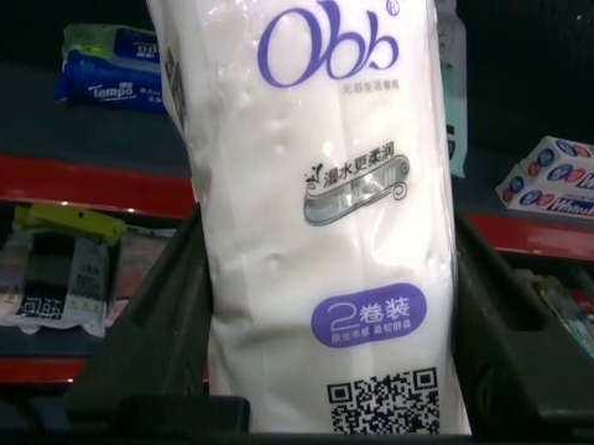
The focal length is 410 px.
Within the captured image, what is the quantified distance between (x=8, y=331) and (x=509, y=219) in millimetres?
737

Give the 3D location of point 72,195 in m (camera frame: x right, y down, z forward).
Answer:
(-0.202, -0.024, 0.361)

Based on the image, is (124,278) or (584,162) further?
(124,278)

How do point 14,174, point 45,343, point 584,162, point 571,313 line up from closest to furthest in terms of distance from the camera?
1. point 14,174
2. point 584,162
3. point 45,343
4. point 571,313

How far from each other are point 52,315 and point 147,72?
0.439 m

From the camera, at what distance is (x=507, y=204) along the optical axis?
49.1cm

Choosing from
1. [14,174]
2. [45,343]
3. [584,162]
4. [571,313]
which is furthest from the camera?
[571,313]

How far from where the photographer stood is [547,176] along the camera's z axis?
1.517 feet

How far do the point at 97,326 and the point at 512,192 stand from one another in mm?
648

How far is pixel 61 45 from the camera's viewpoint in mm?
457

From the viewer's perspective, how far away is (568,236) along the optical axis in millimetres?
510

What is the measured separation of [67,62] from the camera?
380mm

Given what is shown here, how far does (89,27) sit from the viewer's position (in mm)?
437

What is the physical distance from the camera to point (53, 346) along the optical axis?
64.1 centimetres

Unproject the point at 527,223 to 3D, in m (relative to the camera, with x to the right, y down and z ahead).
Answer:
(0.271, 0.001, 0.489)

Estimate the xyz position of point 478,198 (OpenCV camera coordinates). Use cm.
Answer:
(21.3, -2.9, 48.7)

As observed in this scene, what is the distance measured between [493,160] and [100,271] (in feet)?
2.158

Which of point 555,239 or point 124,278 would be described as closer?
point 555,239

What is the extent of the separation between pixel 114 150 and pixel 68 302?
38.7 centimetres

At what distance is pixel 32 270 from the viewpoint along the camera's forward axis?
65.4 centimetres

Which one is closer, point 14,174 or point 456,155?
point 14,174

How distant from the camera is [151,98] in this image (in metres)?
0.415

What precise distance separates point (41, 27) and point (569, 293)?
117.5 cm
